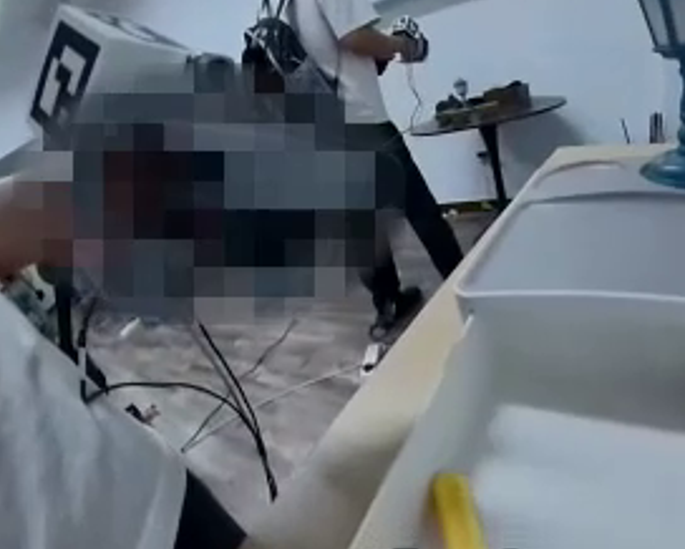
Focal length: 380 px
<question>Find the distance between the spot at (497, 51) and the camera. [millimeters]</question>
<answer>1900</answer>
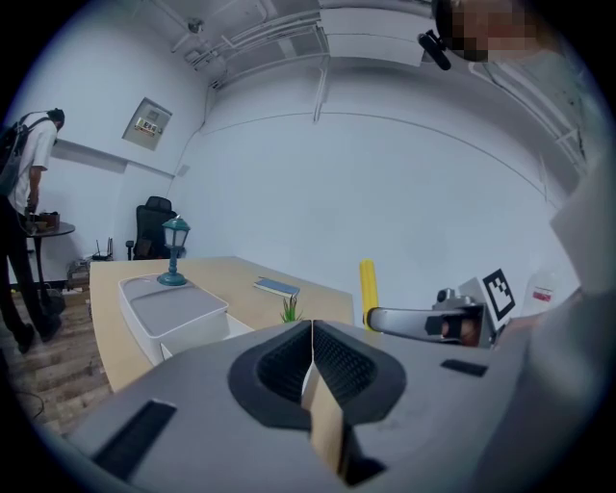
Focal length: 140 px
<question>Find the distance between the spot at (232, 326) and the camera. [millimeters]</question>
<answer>298</answer>
